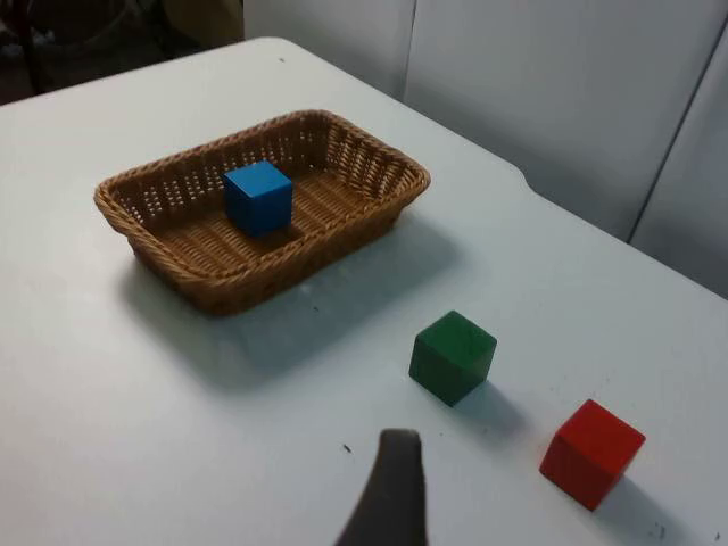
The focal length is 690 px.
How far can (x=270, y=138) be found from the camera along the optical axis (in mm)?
769

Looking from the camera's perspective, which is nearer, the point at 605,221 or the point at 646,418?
the point at 646,418

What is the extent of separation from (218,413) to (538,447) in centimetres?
25.7

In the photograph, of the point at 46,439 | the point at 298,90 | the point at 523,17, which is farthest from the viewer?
the point at 298,90

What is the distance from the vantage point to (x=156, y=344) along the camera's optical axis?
60.0 centimetres

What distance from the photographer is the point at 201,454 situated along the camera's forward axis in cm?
52.3

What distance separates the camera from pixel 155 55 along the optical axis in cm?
280.2

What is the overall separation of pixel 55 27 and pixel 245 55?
2126 millimetres

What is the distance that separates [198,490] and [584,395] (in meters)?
0.330

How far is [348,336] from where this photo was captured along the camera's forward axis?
2.063ft

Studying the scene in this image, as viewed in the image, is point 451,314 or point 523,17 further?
point 523,17

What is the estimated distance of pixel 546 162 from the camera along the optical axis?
2.937 ft

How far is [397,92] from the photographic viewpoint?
41.30 inches

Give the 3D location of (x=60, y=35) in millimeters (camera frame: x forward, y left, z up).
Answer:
(2782, 1200, 1023)

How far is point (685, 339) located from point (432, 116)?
50.2 centimetres

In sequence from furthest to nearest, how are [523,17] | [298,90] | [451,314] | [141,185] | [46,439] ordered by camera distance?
[298,90] → [523,17] → [141,185] → [451,314] → [46,439]

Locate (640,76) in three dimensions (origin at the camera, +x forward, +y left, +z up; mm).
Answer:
(755, -300, 233)

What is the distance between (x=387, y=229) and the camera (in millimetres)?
738

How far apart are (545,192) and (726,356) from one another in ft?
1.110

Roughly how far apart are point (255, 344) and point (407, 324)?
142mm

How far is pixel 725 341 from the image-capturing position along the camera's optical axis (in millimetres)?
672

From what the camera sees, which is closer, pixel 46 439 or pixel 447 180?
pixel 46 439

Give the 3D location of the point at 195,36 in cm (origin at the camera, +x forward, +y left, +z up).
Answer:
(224.7, 53.9, 82.4)
